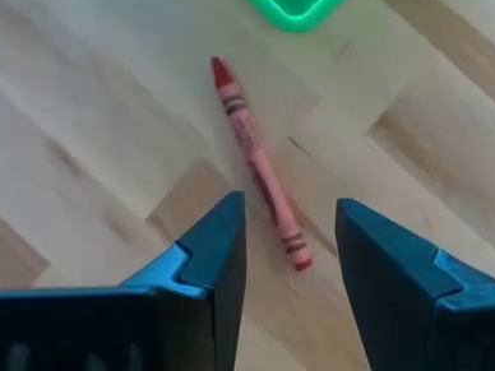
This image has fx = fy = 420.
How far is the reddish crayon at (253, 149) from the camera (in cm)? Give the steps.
Real span ≈ 9.5 cm
Edges: (214, 57), (304, 268)
Span in the image = √((304 − 214)² + (268 − 57)²) = 229 px
Distance = focal length × real span / span in the image = 420 × 9.5 / 229 = 17.4 cm
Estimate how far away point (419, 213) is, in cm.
17.0
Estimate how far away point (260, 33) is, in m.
0.170
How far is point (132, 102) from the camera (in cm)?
17.6
